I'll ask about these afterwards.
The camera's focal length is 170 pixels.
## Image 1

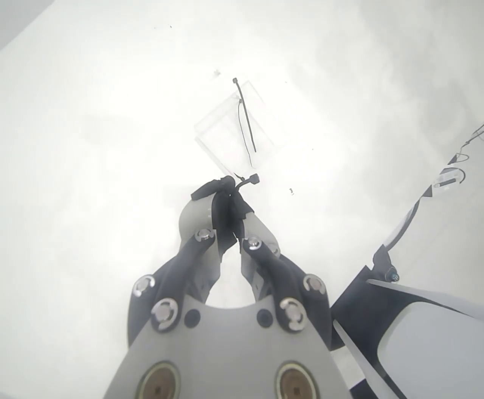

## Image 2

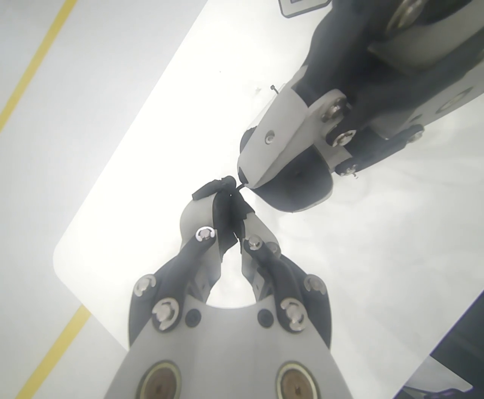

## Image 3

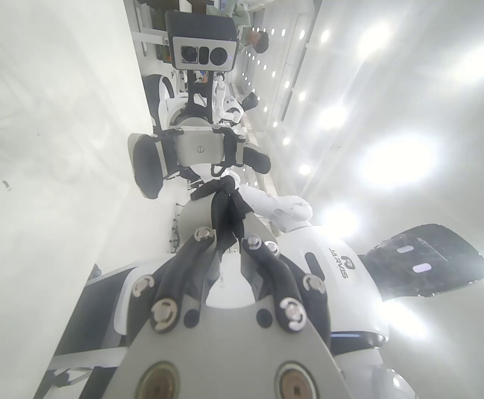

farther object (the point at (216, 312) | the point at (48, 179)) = point at (48, 179)
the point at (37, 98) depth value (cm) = 22.2
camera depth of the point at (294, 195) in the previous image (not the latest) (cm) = 9.0
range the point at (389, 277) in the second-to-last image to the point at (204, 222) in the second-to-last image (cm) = 29.2
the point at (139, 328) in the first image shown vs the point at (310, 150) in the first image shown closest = point at (139, 328) in the first image shown
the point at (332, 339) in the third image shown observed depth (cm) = 34.9
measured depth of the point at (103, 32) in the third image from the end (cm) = 21.4
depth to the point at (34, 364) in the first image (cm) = 23.4
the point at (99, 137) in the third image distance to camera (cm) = 34.6
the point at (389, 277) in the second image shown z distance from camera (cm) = 24.0
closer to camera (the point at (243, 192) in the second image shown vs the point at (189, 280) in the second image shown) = point at (189, 280) in the second image shown
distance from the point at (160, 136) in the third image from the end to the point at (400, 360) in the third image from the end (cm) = 51.8
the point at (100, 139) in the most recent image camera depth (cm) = 35.1
